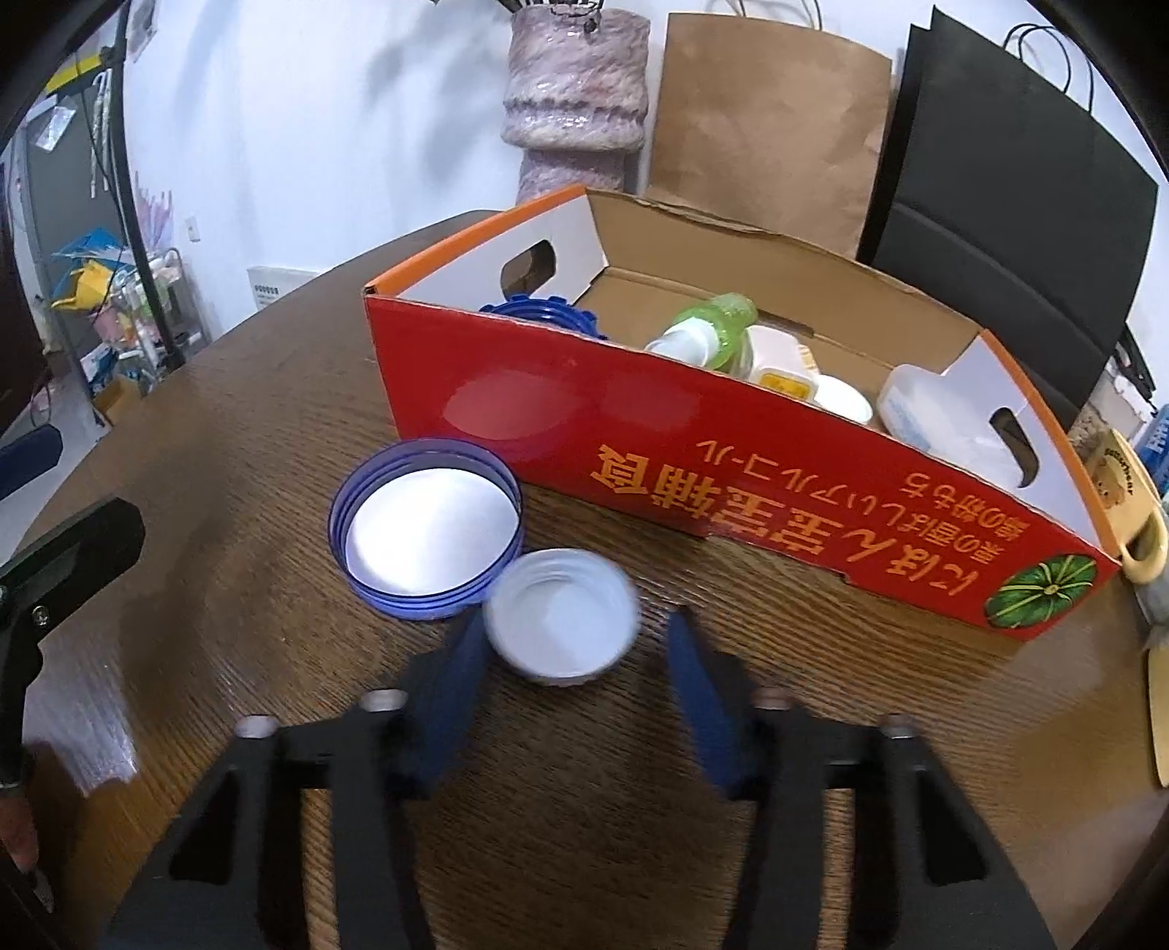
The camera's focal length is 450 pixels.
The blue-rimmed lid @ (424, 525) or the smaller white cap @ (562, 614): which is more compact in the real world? The smaller white cap
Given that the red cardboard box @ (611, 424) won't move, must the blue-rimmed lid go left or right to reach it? Right
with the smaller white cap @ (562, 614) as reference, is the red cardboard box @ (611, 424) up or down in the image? Up
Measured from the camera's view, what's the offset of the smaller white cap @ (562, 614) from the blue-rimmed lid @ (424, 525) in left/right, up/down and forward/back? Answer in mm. 49mm to the right / 22mm down / 30mm back
